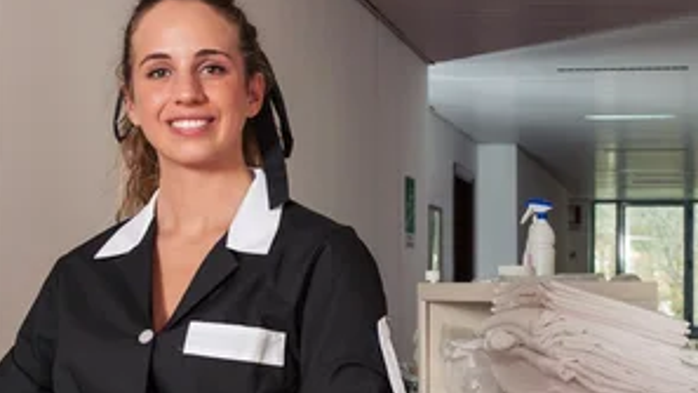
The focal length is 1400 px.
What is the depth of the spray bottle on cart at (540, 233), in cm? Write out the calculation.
Edge pixels: (538, 200), (539, 276)
Real span ~ 20.0 cm
Span in the image = sqrt((539 - 538)**2 + (276 - 200)**2) = 76 px
Distance = focal length * real span / span in the image = 1400 * 20.0 / 76 = 368.4 cm
